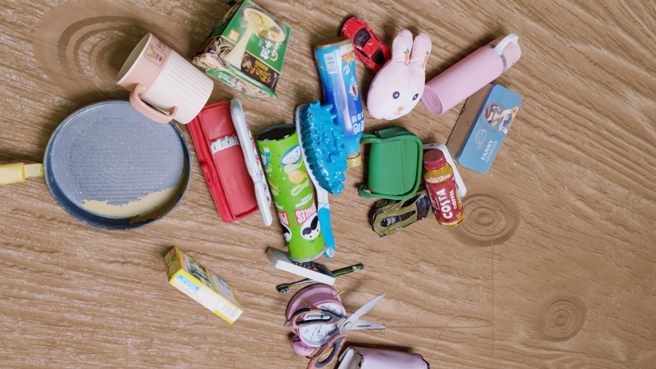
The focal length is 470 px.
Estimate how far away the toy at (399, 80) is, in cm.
81.6
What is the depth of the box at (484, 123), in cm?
93.8
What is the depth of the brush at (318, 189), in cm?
82.8
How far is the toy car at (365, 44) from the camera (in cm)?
79.5
